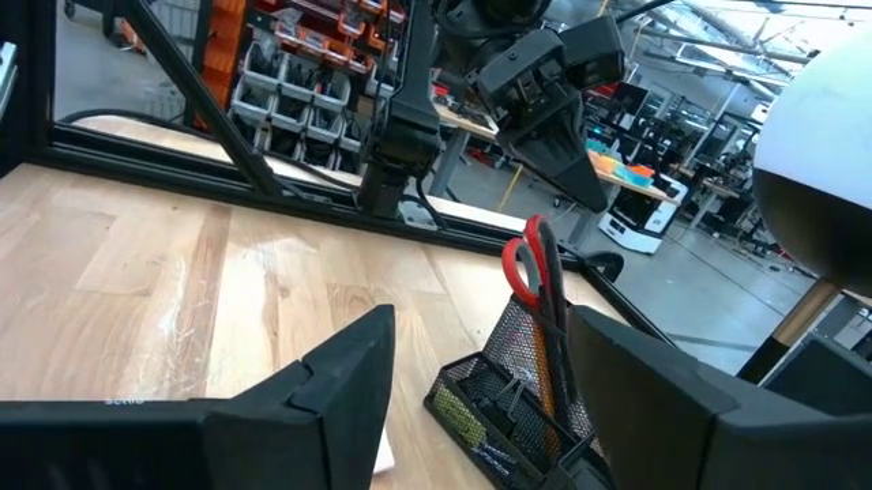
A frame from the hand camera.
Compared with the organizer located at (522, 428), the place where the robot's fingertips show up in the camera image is higher.
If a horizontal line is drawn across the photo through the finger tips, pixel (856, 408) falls below it.
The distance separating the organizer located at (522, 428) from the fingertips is 26cm.
